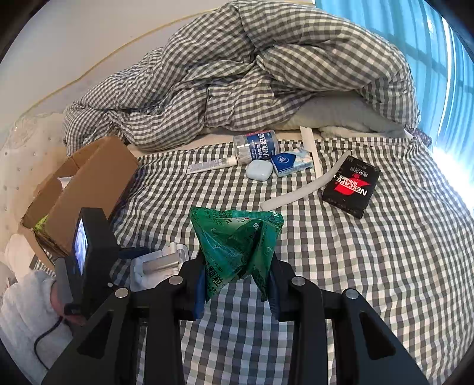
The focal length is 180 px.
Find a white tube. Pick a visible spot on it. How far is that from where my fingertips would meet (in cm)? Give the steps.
Where the fingertips would meet: pixel (238, 248), depth ~ 12.9 cm
White tube: pixel (212, 166), depth ~ 39.0 cm
Ahead = object depth - fingertip depth = 39.0 - 12.9 = 26.1 cm
Right of the fingertips ~ -5.5 cm
Down from the fingertips ~ -10.6 cm
Distance = sqrt(ahead**2 + right**2 + down**2) = sqrt(26.1**2 + (-5.5)**2 + (-10.6)**2) = 28.7 cm
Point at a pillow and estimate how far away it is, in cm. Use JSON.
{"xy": [341, 115], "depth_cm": 34.2}
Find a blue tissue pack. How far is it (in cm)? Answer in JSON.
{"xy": [292, 162], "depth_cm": 32.7}
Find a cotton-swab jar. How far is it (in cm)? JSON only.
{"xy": [256, 147], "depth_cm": 34.9}
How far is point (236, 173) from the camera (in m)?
0.369
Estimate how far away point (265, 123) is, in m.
0.400
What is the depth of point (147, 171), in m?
0.440
